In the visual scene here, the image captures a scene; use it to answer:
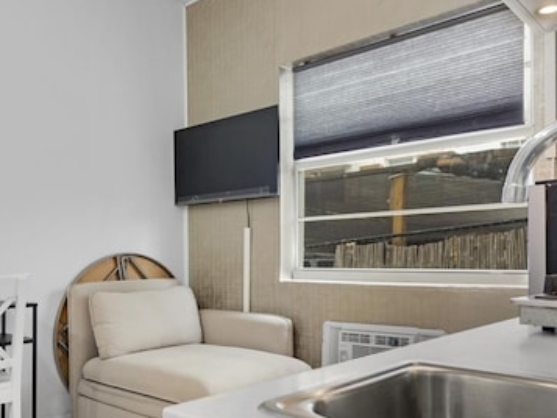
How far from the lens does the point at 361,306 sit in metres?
3.13

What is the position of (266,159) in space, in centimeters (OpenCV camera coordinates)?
(-9, -30, 358)

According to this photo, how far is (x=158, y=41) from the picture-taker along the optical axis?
4001mm

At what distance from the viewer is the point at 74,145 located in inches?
134

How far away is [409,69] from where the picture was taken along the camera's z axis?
10.4ft

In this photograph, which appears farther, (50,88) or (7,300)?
(50,88)

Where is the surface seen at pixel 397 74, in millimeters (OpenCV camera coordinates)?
(627, -720, 3210)

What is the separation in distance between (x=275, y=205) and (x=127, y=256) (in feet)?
3.41

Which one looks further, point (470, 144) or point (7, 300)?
point (470, 144)

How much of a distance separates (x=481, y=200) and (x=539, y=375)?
1930mm

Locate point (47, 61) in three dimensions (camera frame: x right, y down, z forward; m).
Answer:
(-1.38, -0.88, 3.32)

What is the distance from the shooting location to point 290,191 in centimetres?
361

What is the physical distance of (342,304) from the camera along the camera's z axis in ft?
10.5

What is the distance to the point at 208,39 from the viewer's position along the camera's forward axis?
405 cm

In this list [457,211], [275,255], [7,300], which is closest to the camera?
[7,300]

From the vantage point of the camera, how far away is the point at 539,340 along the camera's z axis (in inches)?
60.0

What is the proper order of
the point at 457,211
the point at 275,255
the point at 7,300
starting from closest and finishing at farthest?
the point at 7,300, the point at 457,211, the point at 275,255

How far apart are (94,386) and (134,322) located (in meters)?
0.42

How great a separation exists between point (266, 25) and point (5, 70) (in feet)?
5.32

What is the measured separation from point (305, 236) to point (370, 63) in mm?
1076

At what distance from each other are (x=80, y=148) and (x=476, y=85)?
7.41ft

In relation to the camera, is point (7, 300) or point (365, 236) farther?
point (365, 236)

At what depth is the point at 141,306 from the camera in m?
3.22
